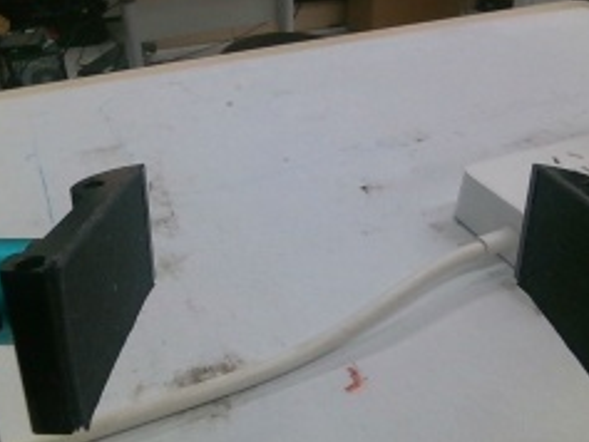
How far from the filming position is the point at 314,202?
30.5 centimetres

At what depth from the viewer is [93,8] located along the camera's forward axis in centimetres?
252.1

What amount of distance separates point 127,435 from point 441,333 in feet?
0.415

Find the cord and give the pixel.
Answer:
(321,336)

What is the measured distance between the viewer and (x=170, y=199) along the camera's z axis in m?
0.306

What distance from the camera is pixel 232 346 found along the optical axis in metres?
0.219

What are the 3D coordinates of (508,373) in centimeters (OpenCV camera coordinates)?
(8.1, 5.8, 20.9)

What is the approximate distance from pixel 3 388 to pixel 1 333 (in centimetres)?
14.9

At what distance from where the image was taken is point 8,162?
34.0 cm

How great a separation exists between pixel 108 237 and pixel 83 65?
2530mm

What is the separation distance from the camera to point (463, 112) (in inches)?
15.94

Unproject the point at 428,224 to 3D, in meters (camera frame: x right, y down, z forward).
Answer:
(0.071, 0.002, 0.288)

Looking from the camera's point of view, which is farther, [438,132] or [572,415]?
[438,132]

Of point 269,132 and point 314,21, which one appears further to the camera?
point 314,21

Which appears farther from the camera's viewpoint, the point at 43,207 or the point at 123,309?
the point at 43,207

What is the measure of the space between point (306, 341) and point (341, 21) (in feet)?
9.337

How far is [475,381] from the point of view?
206 mm

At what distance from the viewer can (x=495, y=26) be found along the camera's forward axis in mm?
598
